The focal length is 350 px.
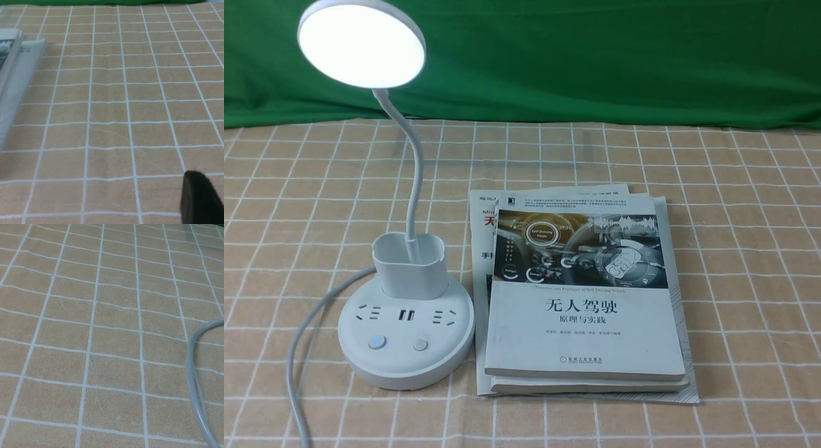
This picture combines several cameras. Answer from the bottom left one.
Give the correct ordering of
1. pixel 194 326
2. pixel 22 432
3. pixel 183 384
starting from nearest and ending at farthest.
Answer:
pixel 22 432 → pixel 183 384 → pixel 194 326

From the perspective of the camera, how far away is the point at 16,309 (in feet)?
1.168

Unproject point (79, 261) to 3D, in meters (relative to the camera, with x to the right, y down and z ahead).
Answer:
(-0.041, -0.095, 0.451)

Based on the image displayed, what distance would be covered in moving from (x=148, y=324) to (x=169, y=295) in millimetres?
68

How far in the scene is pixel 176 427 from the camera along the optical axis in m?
0.268

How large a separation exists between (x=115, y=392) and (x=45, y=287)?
0.544 ft

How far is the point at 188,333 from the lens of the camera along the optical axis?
36.4 centimetres

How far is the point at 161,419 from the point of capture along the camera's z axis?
272 millimetres

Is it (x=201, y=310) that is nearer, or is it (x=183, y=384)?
(x=183, y=384)

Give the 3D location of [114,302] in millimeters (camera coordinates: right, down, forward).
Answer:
(3, -37, 390)

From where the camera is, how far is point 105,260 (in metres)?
0.465

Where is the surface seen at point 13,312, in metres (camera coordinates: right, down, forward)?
(-0.097, -0.023, 0.352)

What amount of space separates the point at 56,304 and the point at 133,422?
162 mm

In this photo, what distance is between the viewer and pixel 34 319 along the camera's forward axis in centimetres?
34.8

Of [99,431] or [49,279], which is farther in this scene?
[49,279]

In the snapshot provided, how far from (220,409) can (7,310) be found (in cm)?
22.1

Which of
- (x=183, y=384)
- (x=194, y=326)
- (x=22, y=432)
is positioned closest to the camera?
(x=22, y=432)

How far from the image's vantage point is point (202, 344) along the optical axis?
0.352 metres

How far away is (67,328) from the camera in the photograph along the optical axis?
1.131ft

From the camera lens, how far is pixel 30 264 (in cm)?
42.7

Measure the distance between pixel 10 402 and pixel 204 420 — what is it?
0.150 meters

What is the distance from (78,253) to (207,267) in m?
0.178

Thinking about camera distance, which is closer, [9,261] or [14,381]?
[14,381]
